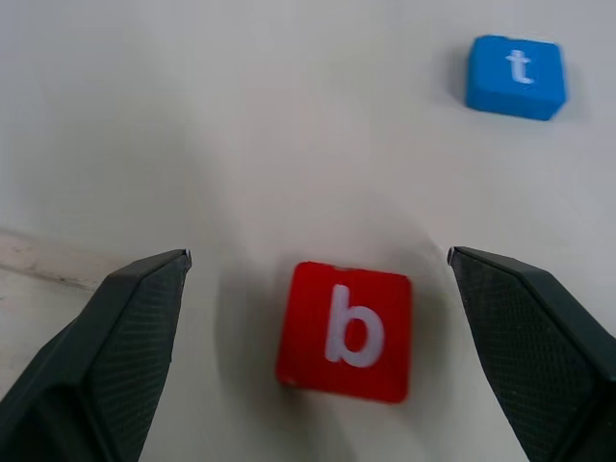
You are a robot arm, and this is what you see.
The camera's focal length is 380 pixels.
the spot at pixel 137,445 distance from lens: 7.0 cm.
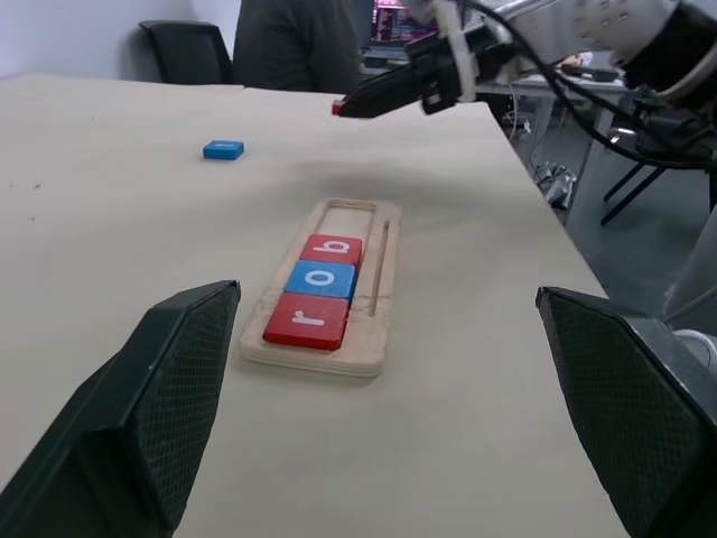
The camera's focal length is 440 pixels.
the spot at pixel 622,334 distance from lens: 7.0 cm.
